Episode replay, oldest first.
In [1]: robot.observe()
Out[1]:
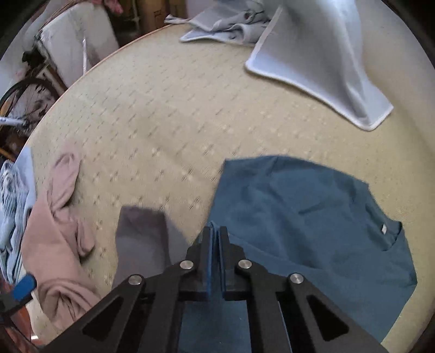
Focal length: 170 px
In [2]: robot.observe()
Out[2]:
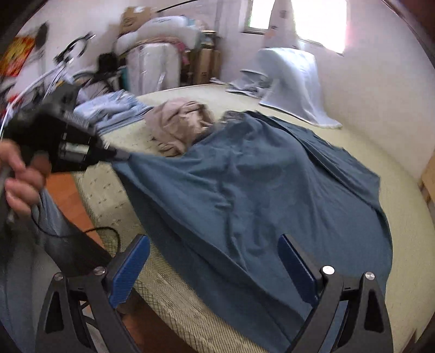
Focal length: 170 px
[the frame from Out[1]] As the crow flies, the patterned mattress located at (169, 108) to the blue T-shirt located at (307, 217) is 11 inches.
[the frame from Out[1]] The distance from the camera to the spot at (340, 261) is 6 inches.
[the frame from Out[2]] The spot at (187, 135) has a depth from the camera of 14 inches.
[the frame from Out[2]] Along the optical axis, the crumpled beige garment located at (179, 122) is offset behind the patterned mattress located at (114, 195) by 4 inches.
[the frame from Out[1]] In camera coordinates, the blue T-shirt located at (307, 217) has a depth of 7 inches.
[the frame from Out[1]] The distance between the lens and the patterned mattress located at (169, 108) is 10 inches.
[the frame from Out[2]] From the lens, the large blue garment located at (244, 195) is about 11 inches away.
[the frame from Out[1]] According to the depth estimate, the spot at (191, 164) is 9 inches from the camera.
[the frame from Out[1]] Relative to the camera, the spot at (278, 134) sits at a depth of 9 inches.
